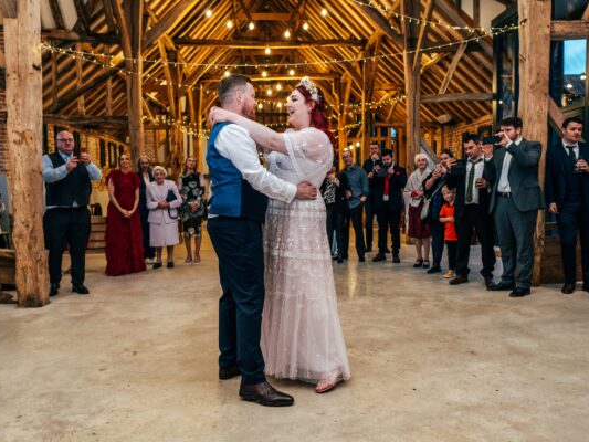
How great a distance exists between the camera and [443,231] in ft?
19.6

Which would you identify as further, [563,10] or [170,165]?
[170,165]

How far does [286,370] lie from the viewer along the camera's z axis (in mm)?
2582

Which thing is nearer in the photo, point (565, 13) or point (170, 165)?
point (565, 13)

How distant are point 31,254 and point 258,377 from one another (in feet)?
9.30

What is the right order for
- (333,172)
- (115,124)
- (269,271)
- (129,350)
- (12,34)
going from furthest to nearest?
(115,124)
(333,172)
(12,34)
(129,350)
(269,271)

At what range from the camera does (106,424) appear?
2161 millimetres

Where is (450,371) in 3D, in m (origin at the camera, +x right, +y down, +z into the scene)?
(0.78, 0.76, 2.76)

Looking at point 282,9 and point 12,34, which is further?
point 282,9

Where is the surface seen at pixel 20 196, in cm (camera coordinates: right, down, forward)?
(-219, -20, 433)

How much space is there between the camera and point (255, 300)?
2.39 meters

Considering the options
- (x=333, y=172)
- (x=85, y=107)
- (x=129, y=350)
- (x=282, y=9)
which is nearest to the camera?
(x=129, y=350)

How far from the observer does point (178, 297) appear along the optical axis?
4.75m

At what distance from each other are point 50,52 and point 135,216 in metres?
5.73

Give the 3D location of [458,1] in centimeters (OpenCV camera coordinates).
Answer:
(299, -401, 1002)

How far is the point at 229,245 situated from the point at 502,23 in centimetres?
826

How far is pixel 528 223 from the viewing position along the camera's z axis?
4.65 m

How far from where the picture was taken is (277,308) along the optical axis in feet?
8.46

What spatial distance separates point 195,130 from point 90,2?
804cm

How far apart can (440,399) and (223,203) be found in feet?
4.17

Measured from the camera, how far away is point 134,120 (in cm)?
922

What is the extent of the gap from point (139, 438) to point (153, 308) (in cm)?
236

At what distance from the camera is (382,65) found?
15.3m
